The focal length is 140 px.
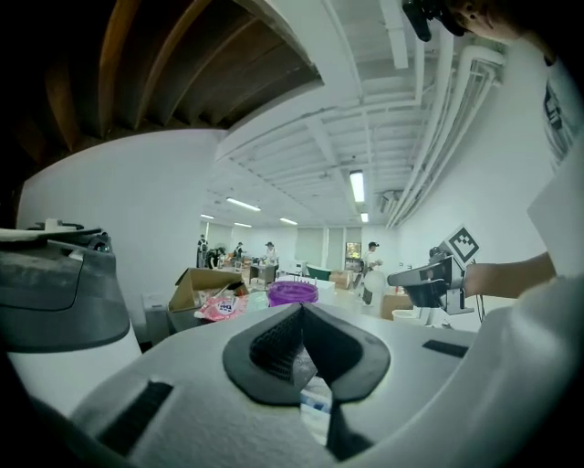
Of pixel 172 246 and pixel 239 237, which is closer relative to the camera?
pixel 172 246

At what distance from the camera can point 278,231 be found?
18.670 ft

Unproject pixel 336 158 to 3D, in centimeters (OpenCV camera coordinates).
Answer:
(58.3, -110.9, 185.2)

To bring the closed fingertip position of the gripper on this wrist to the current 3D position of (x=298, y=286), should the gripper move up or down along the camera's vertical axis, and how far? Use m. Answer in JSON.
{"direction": "down", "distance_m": 0.148}

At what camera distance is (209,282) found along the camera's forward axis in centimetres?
97.6

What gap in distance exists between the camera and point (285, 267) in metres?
5.668

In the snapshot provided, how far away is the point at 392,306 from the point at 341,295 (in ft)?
6.657

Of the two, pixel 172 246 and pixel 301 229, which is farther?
pixel 301 229

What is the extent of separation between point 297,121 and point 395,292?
3103 millimetres

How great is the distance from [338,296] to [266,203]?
3.680 m

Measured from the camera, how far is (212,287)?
1005mm

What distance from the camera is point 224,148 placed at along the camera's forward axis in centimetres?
154.4

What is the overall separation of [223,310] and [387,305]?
9.183ft

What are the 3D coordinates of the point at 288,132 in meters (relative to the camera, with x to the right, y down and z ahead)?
(-0.104, -1.330, 1.568)

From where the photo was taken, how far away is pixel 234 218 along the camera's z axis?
487.5 cm

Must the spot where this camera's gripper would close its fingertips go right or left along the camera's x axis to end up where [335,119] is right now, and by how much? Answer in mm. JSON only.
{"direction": "right", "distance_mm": 439}

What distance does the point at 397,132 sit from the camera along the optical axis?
4.061 feet

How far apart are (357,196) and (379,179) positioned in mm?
562

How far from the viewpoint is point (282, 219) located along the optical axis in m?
5.066

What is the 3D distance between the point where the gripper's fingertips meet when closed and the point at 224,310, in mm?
480

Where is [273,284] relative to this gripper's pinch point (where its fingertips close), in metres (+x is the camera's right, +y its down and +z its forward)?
(-0.093, 0.132, 0.369)

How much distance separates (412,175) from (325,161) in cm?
134.8

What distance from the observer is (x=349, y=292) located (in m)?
4.343

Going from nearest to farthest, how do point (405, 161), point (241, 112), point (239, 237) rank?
point (241, 112), point (405, 161), point (239, 237)

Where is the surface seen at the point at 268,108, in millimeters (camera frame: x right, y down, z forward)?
(-263, -1180, 1022)

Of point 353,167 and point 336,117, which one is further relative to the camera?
point 353,167

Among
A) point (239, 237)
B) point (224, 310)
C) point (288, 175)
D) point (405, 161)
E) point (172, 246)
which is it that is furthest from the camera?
point (239, 237)
